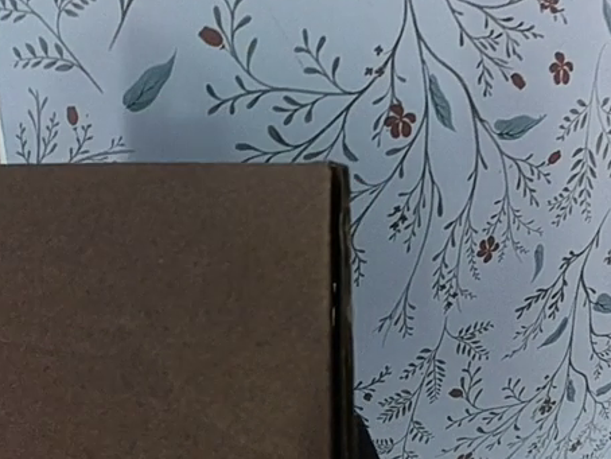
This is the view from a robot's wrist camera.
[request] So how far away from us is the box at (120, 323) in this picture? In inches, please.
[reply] 2.4 inches
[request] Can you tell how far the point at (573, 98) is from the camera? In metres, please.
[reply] 0.210 metres
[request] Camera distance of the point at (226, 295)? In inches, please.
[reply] 2.5 inches
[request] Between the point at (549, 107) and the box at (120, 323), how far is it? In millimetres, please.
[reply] 227 millimetres
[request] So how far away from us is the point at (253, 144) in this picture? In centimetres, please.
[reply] 19.7 centimetres
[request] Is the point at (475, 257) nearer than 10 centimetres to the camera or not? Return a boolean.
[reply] false
